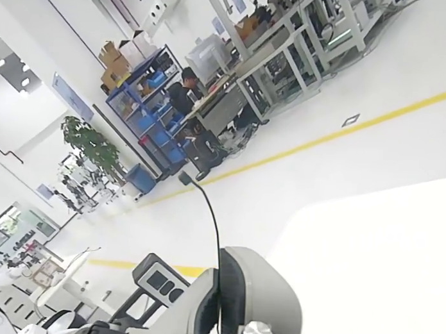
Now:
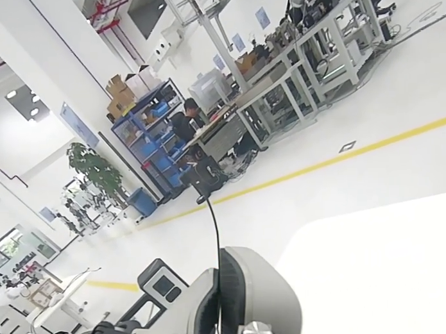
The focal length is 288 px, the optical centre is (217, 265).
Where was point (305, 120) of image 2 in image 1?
[308, 90]
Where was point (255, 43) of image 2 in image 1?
[257, 3]
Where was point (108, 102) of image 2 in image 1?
[101, 72]
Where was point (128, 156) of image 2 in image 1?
[125, 130]
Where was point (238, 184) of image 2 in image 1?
[238, 160]
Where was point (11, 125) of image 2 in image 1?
[2, 97]
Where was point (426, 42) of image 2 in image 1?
[438, 4]
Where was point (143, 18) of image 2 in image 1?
out of view
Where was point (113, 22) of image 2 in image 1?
out of view
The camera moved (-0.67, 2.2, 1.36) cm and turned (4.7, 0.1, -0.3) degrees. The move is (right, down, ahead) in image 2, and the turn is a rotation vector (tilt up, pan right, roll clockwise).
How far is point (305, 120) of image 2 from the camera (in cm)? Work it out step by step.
Same point in image 1: (308, 90)
Lens distortion: small
With the camera's turn undone = (308, 90) rotated by (-4.7, -0.1, 0.3) degrees = (304, 121)
Parallax in x = 304 - 305 = -1 px, too small to triangulate
Depth by eye: about 365.9 cm
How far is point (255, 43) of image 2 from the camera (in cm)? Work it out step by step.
Same point in image 1: (257, 3)
Lens distortion: small
With the camera's turn undone = (257, 3) rotated by (-4.7, -0.1, 0.3) degrees = (255, 44)
Parallax in y = 44 - 43 = 1 px, too small to triangulate
Depth by eye: about 403.7 cm
